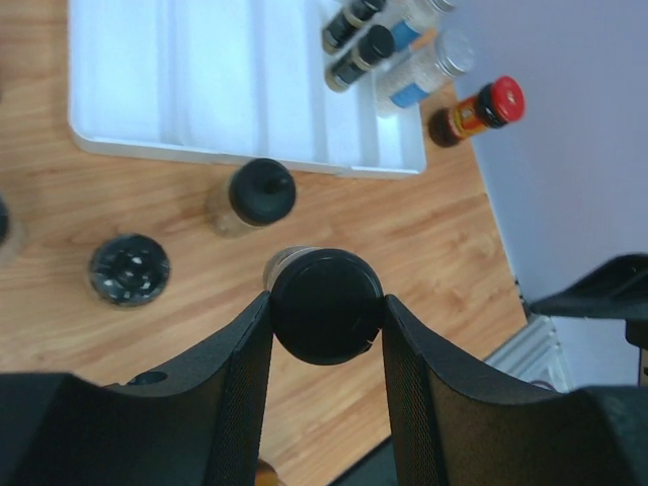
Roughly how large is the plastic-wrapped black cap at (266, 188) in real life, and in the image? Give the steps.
Real size: about 6.4 cm
Edges: (234, 210), (290, 173)
Size in the image = sqrt((290 - 234)^2 + (210 - 173)^2) = 67 px
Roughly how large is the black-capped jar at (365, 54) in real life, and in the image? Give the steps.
Real size: about 11.0 cm
Edges: (330, 88), (390, 32)
Size in the image = sqrt((390 - 330)^2 + (88 - 32)^2) = 82 px
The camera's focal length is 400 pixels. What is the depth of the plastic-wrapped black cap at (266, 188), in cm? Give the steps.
Distance from the camera = focal length * real size / size in the image = 400 * 6.4 / 67 = 38.2 cm
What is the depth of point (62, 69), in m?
0.387
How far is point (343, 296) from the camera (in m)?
0.136
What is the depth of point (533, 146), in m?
0.693
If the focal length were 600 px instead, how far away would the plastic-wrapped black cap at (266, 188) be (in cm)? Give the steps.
Distance from the camera = focal length * real size / size in the image = 600 * 6.4 / 67 = 57.3 cm
